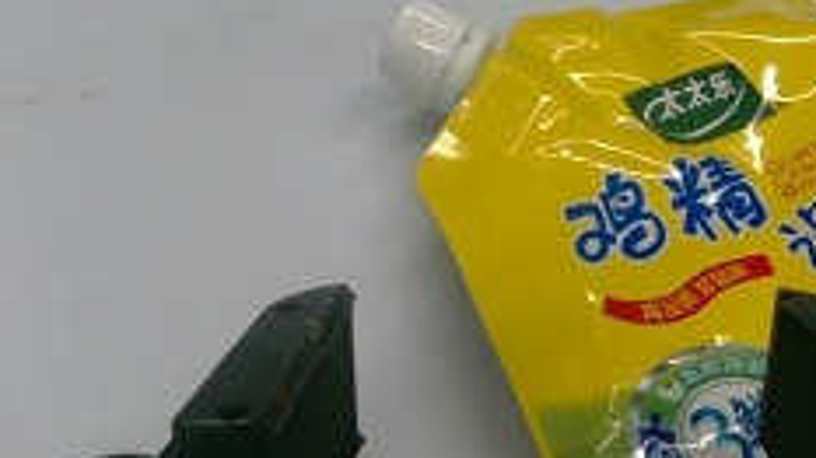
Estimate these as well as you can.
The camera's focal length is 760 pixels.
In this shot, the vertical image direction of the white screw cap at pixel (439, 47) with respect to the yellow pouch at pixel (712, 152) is up.
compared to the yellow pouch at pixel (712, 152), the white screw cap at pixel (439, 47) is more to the left in this shot.
